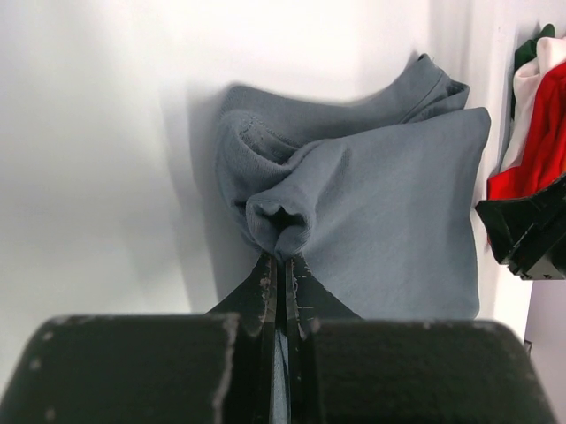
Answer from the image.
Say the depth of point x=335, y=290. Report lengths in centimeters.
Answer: roughly 20.2 cm
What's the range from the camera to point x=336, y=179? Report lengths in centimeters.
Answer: roughly 18.6 cm
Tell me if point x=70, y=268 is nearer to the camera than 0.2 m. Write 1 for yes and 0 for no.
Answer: 1
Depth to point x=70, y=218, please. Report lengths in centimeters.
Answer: roughly 11.8 cm
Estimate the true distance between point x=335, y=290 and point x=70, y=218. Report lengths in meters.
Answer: roughly 0.140 m
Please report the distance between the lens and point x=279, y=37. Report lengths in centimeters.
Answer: roughly 16.3 cm
